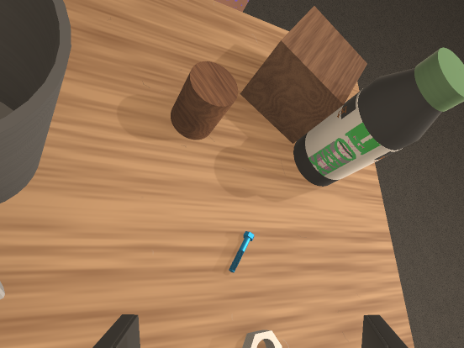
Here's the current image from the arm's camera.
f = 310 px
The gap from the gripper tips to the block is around 0.155 metres.
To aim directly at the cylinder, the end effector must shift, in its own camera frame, up.
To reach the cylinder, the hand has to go left.
